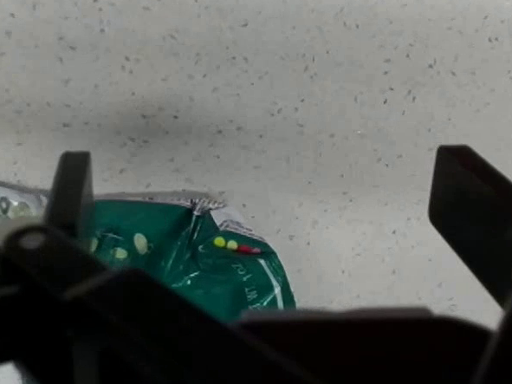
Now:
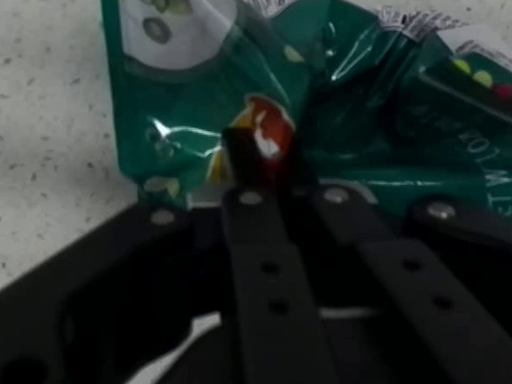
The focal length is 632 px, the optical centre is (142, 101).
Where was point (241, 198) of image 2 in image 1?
on the gripper
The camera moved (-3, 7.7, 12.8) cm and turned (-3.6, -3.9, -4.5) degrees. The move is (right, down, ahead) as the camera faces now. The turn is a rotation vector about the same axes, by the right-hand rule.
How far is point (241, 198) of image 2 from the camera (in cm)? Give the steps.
In image 1: it moves with the camera, so can't triangulate
Depth ≈ 12.5 cm
